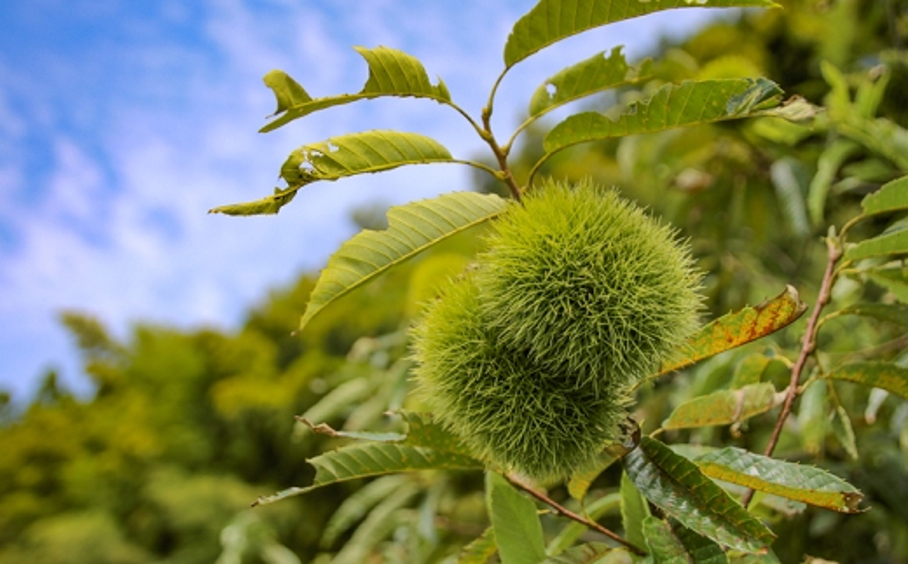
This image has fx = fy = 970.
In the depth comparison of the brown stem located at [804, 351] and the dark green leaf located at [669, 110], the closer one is the dark green leaf.
